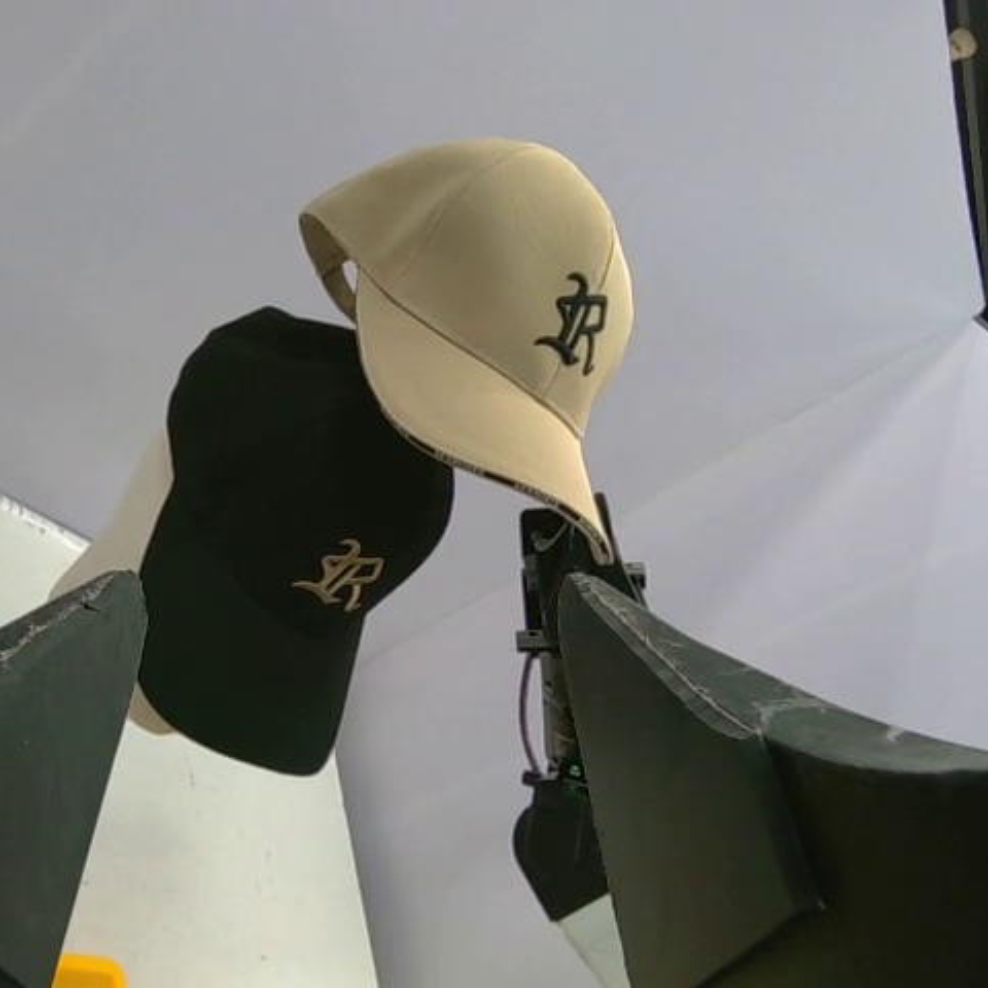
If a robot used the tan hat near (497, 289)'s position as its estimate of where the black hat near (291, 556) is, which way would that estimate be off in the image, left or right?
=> right
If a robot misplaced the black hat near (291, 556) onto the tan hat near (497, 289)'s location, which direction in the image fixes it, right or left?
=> left
